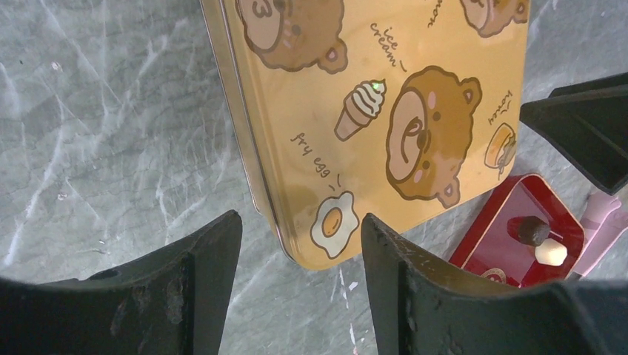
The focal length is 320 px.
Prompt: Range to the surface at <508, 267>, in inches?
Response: around 13.9 in

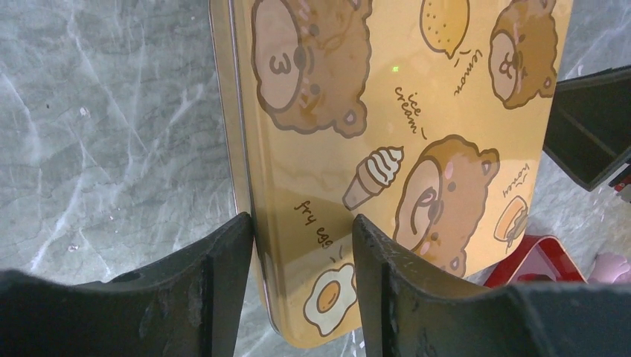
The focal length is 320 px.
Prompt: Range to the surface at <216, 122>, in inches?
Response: around 7.0 in

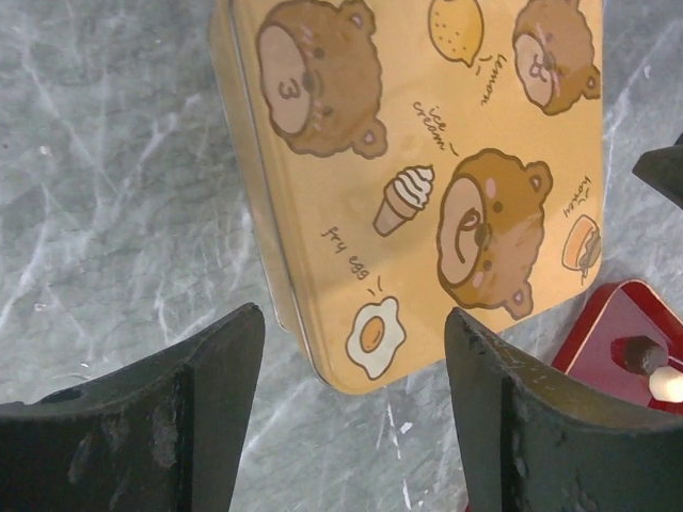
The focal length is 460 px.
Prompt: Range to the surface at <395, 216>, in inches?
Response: around 7.9 in

